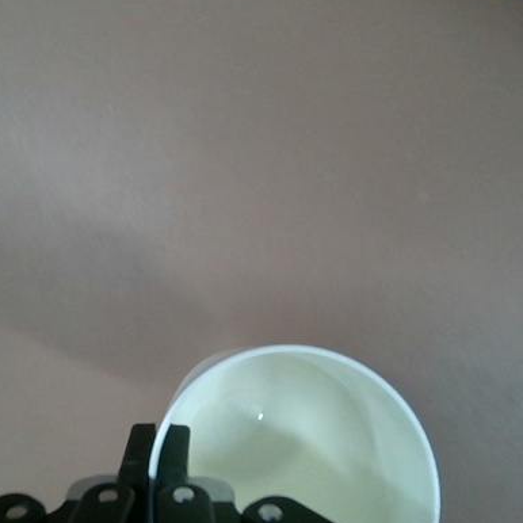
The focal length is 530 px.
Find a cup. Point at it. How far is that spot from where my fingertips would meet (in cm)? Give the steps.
Where the fingertips would meet: pixel (158, 474), depth ≈ 16.4 cm
Cup: pixel (297, 422), depth ≈ 19.5 cm
Forward = object depth - fingertip depth = 19.5 - 16.4 = 3.1 cm
Right of the fingertips ≈ 5.0 cm
Down from the fingertips ≈ -0.8 cm
Straight-line distance = √(forward² + right² + down²) = √(3.1² + 5.0² + (-0.8)²) = 5.9 cm
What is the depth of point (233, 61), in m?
0.284
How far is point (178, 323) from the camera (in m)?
0.290
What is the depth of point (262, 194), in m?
0.285
